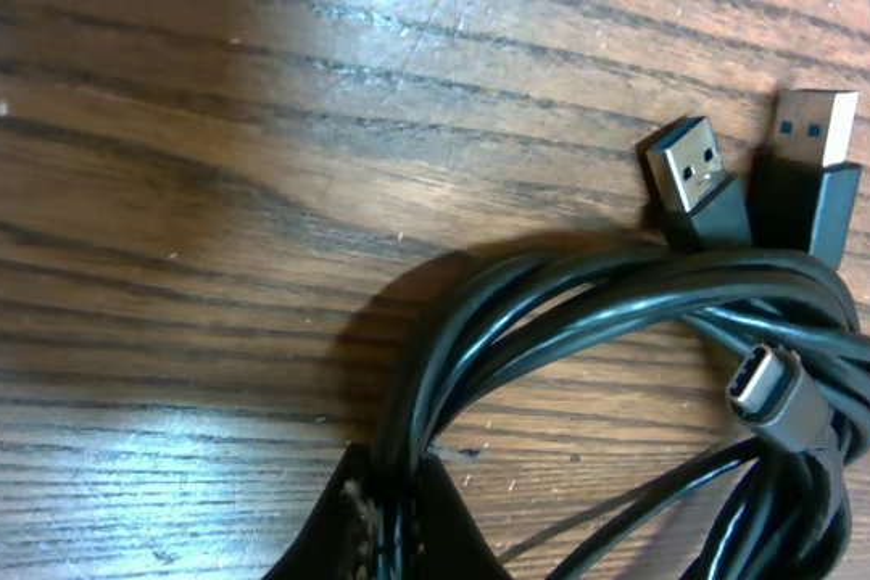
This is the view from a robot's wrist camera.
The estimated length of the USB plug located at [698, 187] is 2.4 cm.
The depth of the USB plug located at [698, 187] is 9.5 cm.
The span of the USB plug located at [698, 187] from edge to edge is 1.4 cm.
